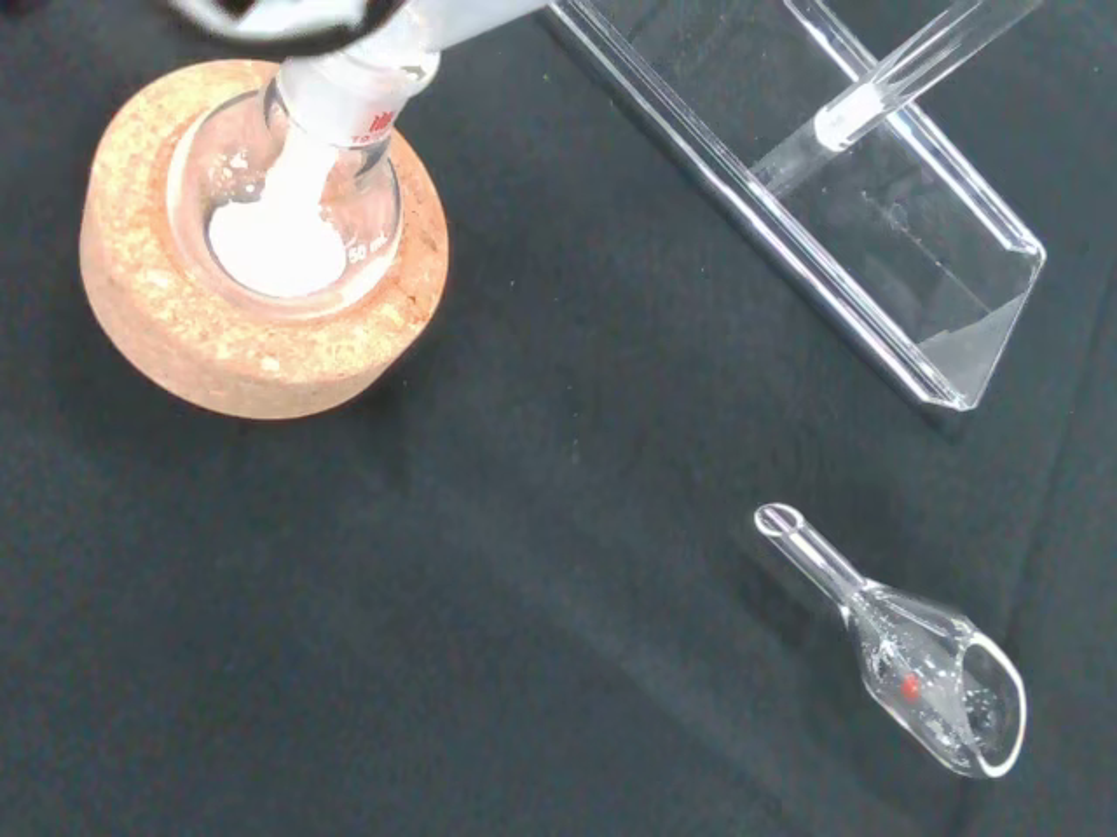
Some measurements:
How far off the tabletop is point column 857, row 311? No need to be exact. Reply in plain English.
Relative to the tabletop, the height of point column 857, row 311 is 0 inches.

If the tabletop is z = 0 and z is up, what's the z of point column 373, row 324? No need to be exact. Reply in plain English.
Measured up from the tabletop, point column 373, row 324 is at 1 inch.

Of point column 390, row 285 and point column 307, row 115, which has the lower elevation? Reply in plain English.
Of point column 390, row 285 and point column 307, row 115, point column 390, row 285 is lower.

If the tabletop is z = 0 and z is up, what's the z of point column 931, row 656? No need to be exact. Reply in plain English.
Measured up from the tabletop, point column 931, row 656 is at 1 inch.

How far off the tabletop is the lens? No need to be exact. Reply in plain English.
The camera is 10 inches above the tabletop.

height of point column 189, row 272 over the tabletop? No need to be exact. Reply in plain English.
Measured up from the tabletop, point column 189, row 272 is at 1 inch.

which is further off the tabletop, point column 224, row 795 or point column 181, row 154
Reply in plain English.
Of point column 224, row 795 and point column 181, row 154, point column 181, row 154 is higher.

